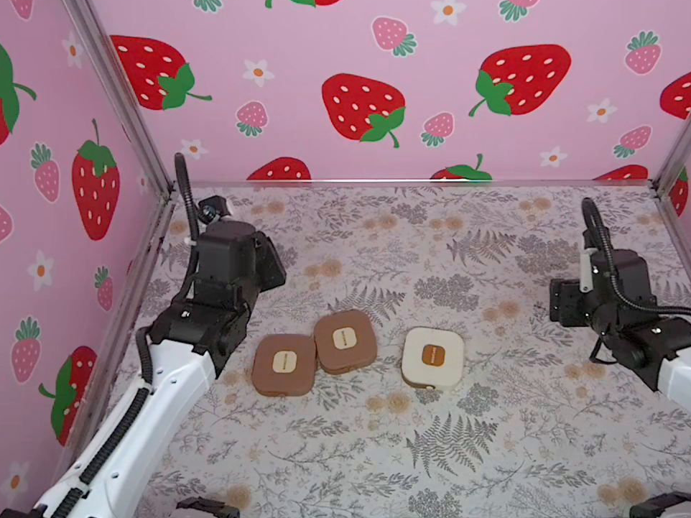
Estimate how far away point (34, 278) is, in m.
0.819
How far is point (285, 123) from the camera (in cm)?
114.4
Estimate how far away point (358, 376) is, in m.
0.932
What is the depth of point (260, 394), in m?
0.909
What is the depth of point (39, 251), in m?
0.828
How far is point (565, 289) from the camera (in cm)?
76.5
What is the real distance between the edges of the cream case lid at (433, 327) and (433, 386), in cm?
10.5
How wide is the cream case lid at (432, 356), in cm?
11.3
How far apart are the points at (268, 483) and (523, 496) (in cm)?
39.7
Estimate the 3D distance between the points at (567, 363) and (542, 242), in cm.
28.5
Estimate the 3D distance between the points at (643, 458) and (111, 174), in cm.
109.3
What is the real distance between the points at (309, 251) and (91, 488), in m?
0.720
